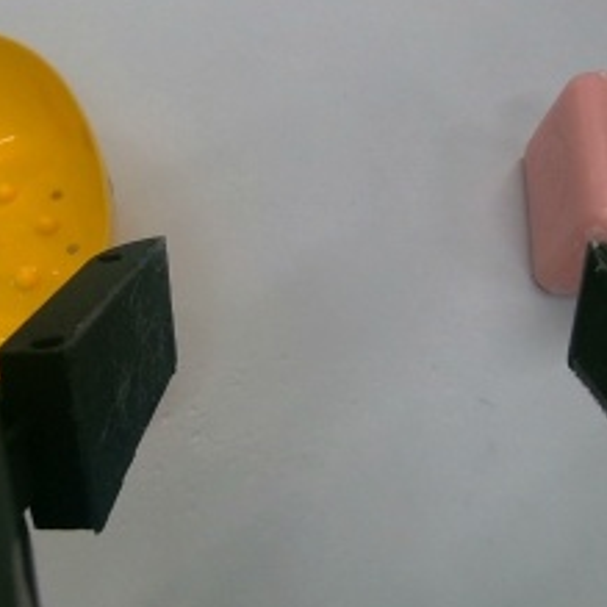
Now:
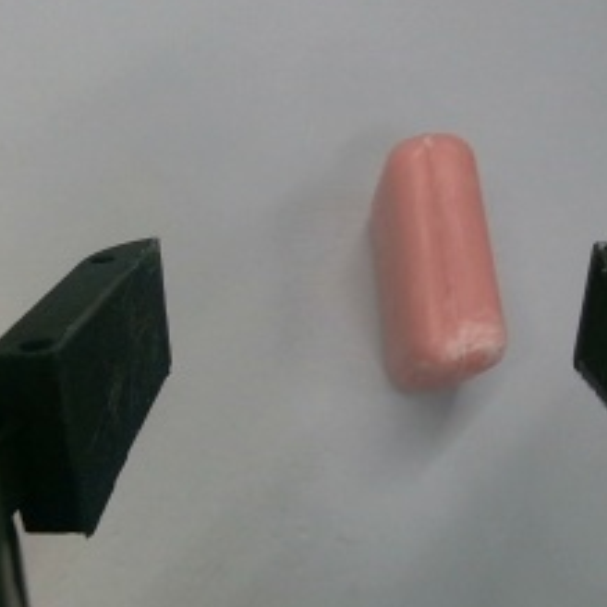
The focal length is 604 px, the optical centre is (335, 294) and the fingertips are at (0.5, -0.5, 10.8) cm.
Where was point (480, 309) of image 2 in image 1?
out of view
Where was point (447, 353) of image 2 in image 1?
out of view
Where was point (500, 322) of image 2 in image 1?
out of view
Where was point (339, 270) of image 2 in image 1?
[491, 193]
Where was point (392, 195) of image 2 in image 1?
[563, 113]
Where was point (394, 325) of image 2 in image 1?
[554, 219]
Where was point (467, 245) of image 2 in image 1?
out of view
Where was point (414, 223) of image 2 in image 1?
[589, 129]
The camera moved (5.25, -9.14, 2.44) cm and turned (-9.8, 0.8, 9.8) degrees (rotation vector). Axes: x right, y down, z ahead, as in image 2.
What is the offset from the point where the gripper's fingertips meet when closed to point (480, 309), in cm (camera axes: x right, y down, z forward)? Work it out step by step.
Match in image 1: out of view, so can't triangulate
Estimated depth ~ 17.4 cm
Right of the camera = (x - centre x) * depth / focal length = (480 - 335) * 17.4 / 604 = 4.2 cm
Down from the camera = (y - centre y) * depth / focal length = (309 - 294) * 17.4 / 604 = 0.4 cm
Offset = (right, down, depth) - fingertips = (4.2, 0.4, 17.4) - (0.5, -0.5, 10.8) = (3.7, 0.9, 6.6) cm
If I closed now, would that point be between the fingertips? no
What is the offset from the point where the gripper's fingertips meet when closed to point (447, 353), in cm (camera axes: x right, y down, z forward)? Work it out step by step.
Match in image 1: out of view, so can't triangulate
Estimated depth ~ 17.1 cm
Right of the camera = (x - centre x) * depth / focal length = (447 - 335) * 17.1 / 604 = 3.2 cm
Down from the camera = (y - centre y) * depth / focal length = (353 - 294) * 17.1 / 604 = 1.7 cm
Offset = (right, down, depth) - fingertips = (3.2, 1.7, 17.1) - (0.5, -0.5, 10.8) = (2.7, 2.2, 6.3) cm
If I closed now, would that point be between the fingertips? no
